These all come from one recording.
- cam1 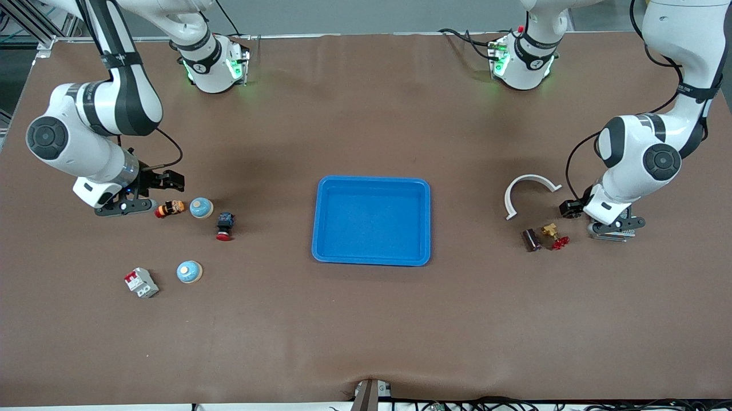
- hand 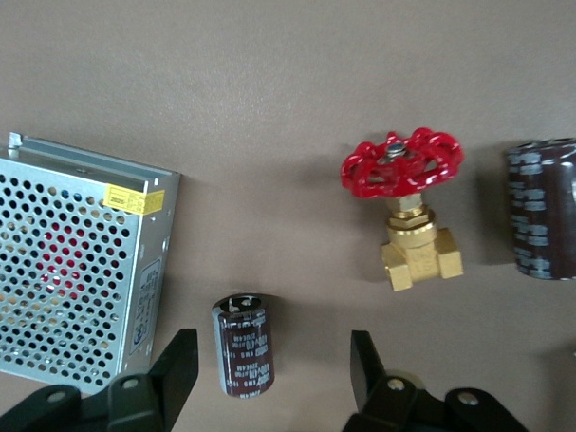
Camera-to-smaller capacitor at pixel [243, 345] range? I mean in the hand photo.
18.5 centimeters.
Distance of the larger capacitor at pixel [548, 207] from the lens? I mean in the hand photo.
16.2 centimeters.
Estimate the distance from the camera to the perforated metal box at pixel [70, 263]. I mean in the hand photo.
17.7 centimeters.
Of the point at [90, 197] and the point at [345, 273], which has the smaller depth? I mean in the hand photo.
The point at [90, 197].
